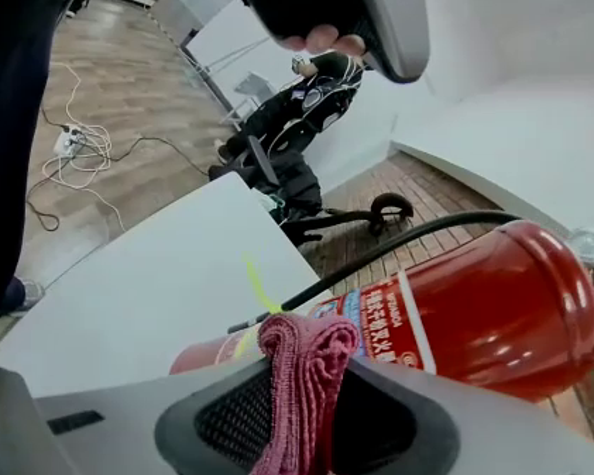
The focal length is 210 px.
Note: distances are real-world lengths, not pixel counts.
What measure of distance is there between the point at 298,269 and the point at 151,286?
0.426 meters

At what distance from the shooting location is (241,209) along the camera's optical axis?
0.542 m

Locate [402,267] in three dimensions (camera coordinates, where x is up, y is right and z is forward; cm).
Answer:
(-11.1, 40.3, 75.5)

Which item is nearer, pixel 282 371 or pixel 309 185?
pixel 282 371

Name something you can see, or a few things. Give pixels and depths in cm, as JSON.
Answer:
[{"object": "folded pink cloth", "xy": [301, 403], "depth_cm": 7.5}, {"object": "label", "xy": [394, 322], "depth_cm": 11.1}]

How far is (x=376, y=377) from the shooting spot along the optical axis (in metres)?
0.071

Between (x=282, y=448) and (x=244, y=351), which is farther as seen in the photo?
(x=244, y=351)

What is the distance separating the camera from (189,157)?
5.218 ft

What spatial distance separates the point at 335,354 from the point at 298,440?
0.138ft

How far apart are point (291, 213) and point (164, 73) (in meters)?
2.072

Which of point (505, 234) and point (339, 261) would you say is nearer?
point (505, 234)

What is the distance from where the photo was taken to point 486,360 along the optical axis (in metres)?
0.074

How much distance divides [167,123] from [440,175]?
204.3 centimetres

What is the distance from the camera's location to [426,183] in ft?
3.867

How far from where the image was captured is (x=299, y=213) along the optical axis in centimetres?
118.8

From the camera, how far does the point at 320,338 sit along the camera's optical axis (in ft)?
0.286

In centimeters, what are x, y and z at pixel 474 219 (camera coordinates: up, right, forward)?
(2.3, 19.1, 18.9)

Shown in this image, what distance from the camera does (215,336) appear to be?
1.053 ft
